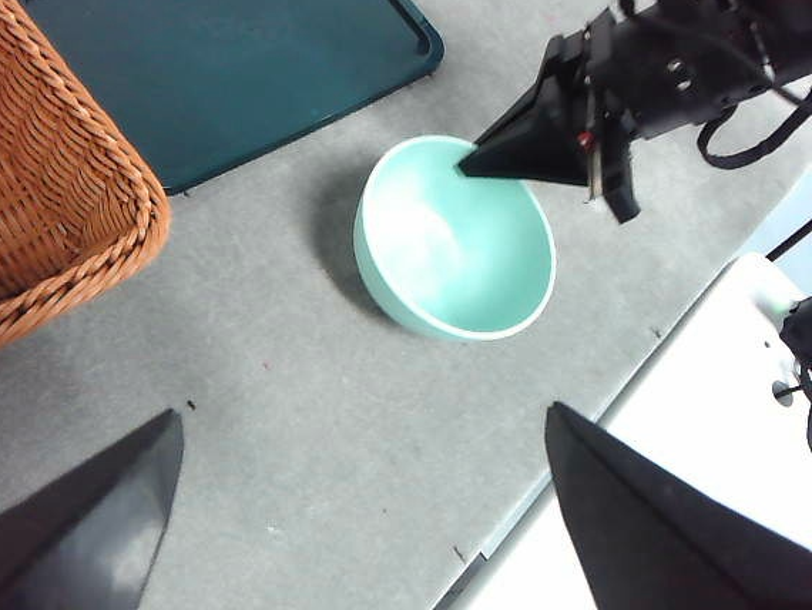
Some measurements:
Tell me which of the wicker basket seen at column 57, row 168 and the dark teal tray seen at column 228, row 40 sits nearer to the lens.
the wicker basket

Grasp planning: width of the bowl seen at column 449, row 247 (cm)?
12.0 cm

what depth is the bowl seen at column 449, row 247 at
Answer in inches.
16.5 in

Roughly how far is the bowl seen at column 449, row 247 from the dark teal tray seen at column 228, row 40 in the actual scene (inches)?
7.8 in

